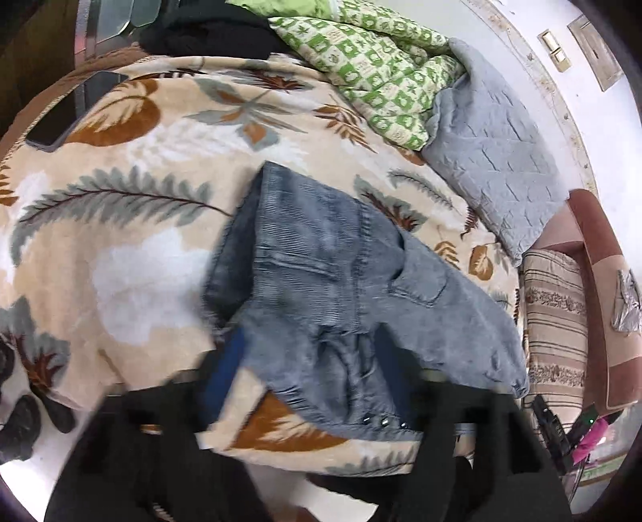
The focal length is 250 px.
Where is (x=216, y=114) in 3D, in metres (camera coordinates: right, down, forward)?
(-0.124, -0.197, 0.269)

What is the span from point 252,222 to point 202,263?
0.057 metres

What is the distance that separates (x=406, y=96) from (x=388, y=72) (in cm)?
6.7

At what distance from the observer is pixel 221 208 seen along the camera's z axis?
225mm

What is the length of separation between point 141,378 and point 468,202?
0.757m

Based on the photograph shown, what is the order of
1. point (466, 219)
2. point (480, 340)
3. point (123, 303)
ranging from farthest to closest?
point (466, 219)
point (480, 340)
point (123, 303)

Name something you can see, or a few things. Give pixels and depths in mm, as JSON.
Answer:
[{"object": "leaf-print blanket", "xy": [132, 225], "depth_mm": 176}]

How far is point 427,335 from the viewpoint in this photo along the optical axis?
0.892 ft

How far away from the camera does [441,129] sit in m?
0.439

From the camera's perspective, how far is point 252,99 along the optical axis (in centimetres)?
29.4

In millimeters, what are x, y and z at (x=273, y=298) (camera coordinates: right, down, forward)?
(-27, 27, 182)

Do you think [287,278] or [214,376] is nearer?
[214,376]

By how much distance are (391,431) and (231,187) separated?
1.027 ft

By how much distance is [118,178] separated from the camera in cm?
17.8

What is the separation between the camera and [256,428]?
0.169 m

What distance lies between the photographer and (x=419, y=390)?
0.227 feet

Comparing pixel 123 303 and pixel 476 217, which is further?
pixel 476 217

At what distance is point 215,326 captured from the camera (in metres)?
0.184
